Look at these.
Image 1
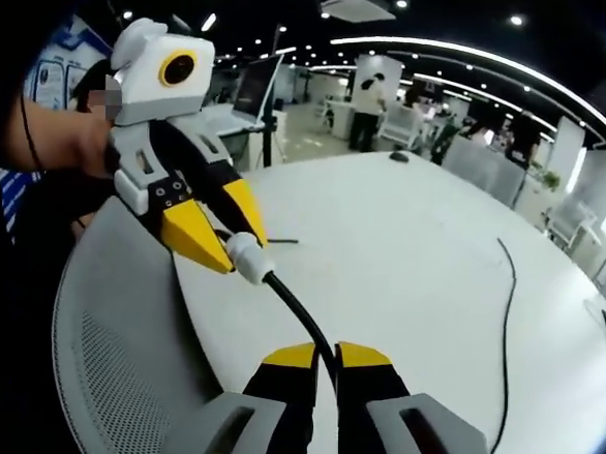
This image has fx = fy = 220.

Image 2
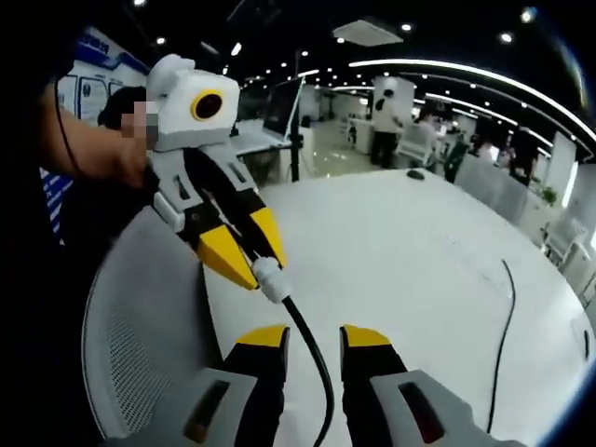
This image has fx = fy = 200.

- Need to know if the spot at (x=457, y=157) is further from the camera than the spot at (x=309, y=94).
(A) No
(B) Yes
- A
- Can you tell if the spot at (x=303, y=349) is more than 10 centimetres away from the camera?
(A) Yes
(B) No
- A
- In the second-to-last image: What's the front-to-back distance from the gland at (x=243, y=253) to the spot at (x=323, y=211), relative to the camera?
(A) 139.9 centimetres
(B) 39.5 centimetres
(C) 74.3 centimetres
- B
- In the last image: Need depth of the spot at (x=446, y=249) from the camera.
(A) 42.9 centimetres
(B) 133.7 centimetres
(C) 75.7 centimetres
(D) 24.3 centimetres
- A
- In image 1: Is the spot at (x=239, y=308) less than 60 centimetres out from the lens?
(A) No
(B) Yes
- B
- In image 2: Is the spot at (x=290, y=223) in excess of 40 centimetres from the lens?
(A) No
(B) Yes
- B
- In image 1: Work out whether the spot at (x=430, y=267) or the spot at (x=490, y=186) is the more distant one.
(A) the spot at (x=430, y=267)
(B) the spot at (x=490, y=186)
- B
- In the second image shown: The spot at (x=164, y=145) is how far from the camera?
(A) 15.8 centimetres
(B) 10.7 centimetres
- B
